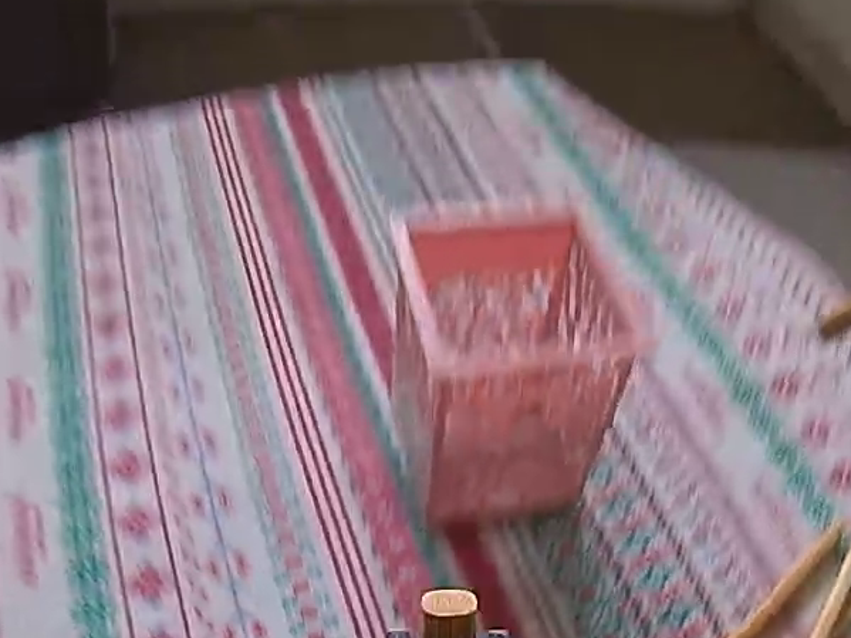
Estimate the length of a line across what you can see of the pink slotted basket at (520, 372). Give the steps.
Actual size ~ 12.5 cm
Edge pixels: (517, 206), (519, 519)
Apparent size = sqrt((519 - 517)**2 + (519 - 206)**2) = 313 px
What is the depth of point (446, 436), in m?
0.30
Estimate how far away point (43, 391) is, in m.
0.37
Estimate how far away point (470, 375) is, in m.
0.28
